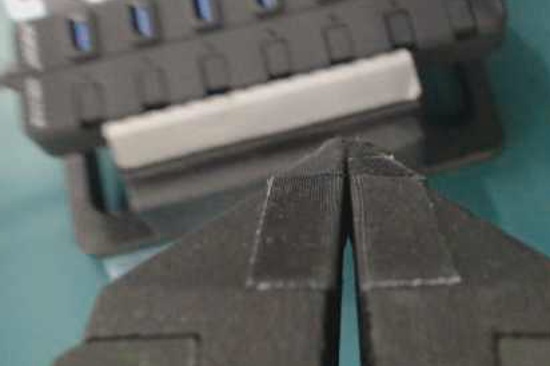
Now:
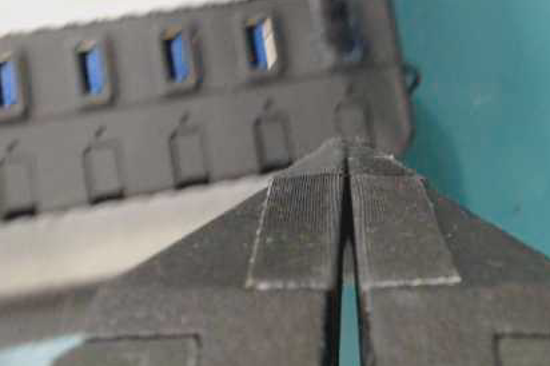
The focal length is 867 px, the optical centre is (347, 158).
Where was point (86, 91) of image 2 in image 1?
[260, 5]
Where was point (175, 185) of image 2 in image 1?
[329, 63]
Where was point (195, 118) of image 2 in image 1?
[341, 16]
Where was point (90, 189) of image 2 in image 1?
[267, 70]
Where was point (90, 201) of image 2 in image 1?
[266, 79]
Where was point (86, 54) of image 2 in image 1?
out of view
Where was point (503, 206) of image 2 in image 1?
out of view
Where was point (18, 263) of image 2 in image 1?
[219, 127]
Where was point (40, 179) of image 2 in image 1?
[232, 68]
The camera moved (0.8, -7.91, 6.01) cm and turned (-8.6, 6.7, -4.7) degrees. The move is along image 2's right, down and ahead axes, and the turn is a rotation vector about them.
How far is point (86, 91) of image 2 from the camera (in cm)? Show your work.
Match in image 1: (260, 5)
Lens distortion: small
Without the rotation = (260, 5) rotated by (8.6, -6.7, 4.7) degrees = (169, -150)
Parallax in y = -150 − 91 = -241 px
Pixels from centre = -150 − 158 = -308 px
Depth = (focal length × move down − pixels from centre × move ahead) / parallax = (867 × (-7.91) − (-308) × 6.01) / (-241) = (-6857.97 − (-1851.08)) / (-241) = -5006.89 / (-241) = 20.8 cm
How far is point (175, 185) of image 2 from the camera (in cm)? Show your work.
Match in image 1: (329, 63)
Lens distortion: small
Without the rotation = (329, 63) rotated by (8.6, -6.7, 4.7) degrees = (238, -79)
Parallax in y = -79 − 185 = -264 px
Pixels from centre = -79 − 158 = -237 px
Depth = (focal length × move down − pixels from centre × move ahead) / parallax = (867 × (-7.91) − (-237) × 6.01) / (-264) = (-6857.97 − (-1424.37)) / (-264) = -5433.6 / (-264) = 20.6 cm
